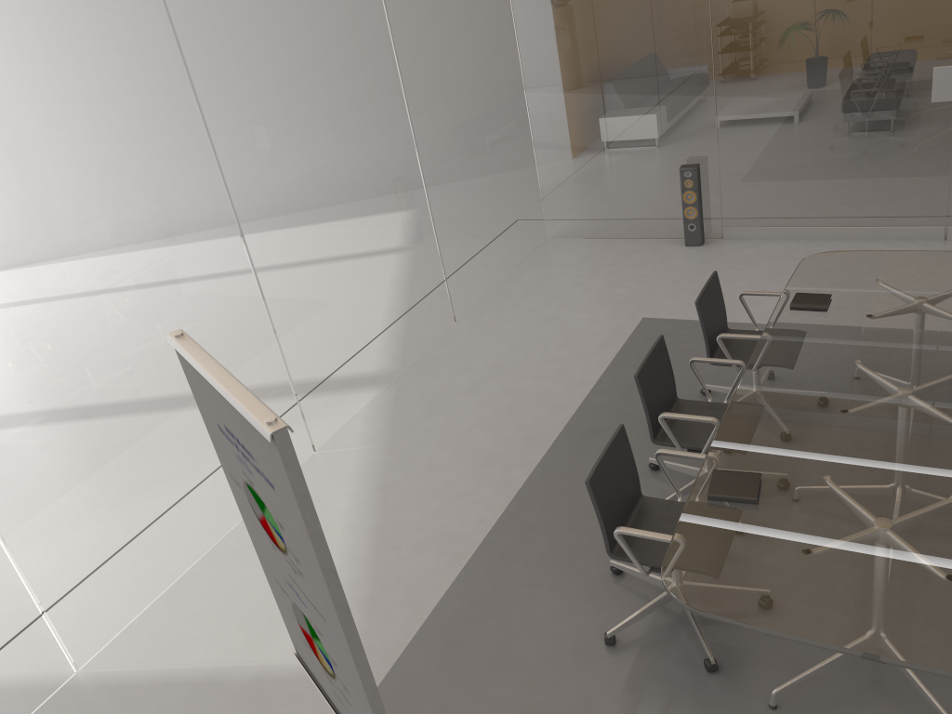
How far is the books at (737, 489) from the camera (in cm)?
316.0
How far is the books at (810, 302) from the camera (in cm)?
436.0
